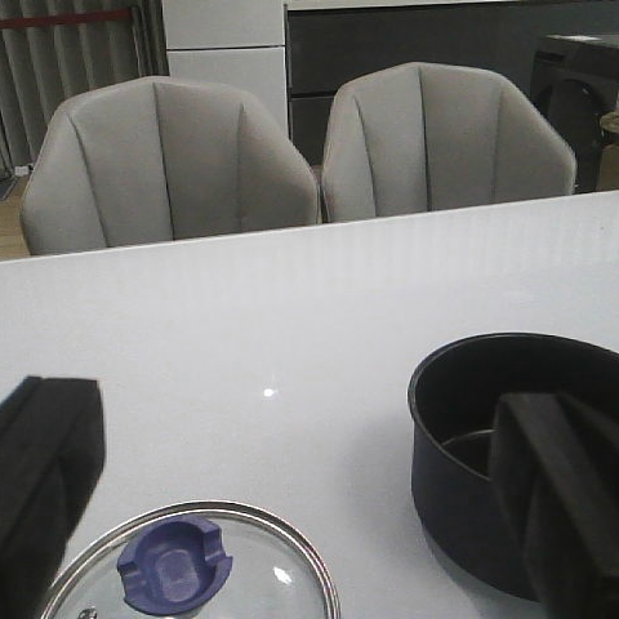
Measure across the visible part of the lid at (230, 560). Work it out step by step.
Actual size ≈ 15.4 cm
Edge pixels: (75, 560), (321, 560)
Size in pixels = 321 - 75 = 246 px
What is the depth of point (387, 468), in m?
0.472
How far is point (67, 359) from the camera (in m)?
0.622
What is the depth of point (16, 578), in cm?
7.7
